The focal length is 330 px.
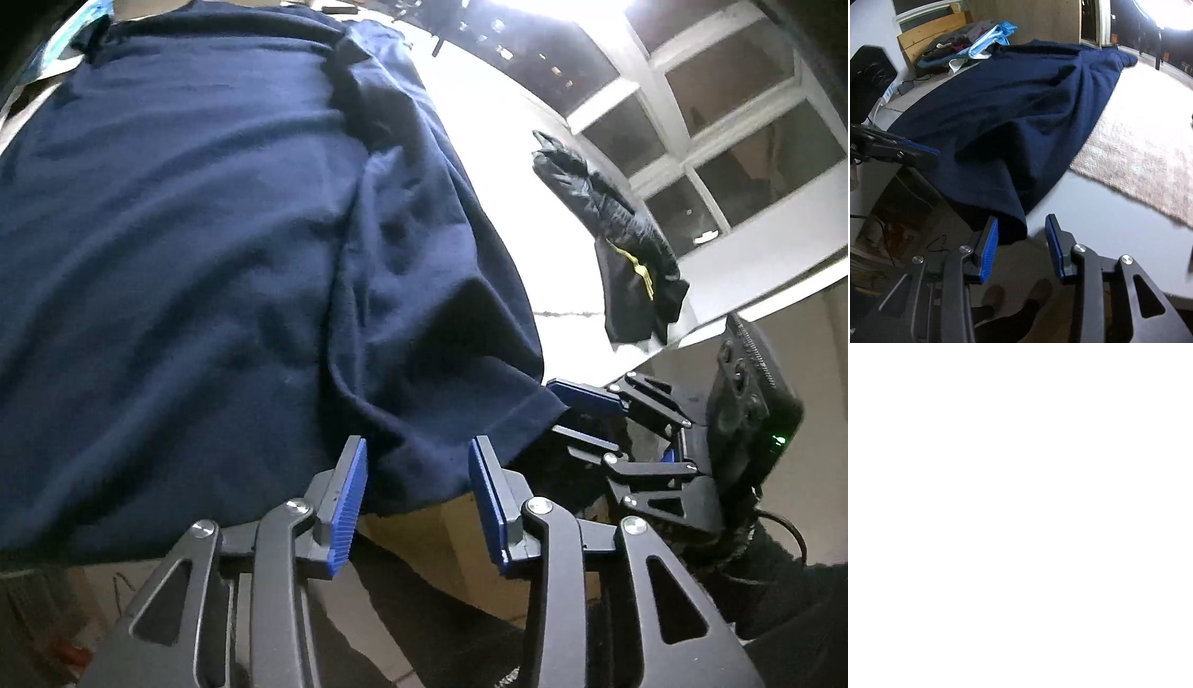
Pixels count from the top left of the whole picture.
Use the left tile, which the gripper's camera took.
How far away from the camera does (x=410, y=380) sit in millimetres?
150

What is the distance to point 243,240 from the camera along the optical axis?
5.04 inches

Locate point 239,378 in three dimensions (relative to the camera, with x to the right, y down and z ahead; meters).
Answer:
(-0.072, 0.008, 0.115)

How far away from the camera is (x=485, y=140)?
32.5 cm

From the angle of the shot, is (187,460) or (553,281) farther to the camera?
(553,281)

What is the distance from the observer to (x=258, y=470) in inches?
4.27

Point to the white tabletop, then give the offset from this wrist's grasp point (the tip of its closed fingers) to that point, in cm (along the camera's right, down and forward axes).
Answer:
(510,174), offset (10.1, -24.1, 18.8)

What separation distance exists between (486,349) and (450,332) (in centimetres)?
2.2

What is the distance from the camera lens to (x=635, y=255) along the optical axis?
0.384 m

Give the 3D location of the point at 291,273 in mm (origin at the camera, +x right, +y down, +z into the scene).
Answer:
(-60, -39, 139)

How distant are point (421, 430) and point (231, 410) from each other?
8.1cm

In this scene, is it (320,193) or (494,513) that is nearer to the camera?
(494,513)

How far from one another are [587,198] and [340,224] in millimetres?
387

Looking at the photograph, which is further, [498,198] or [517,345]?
[498,198]

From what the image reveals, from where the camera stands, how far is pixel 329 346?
0.139m

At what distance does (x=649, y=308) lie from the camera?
0.377m

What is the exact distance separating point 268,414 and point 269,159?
145 millimetres

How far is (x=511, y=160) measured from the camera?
1.125 ft
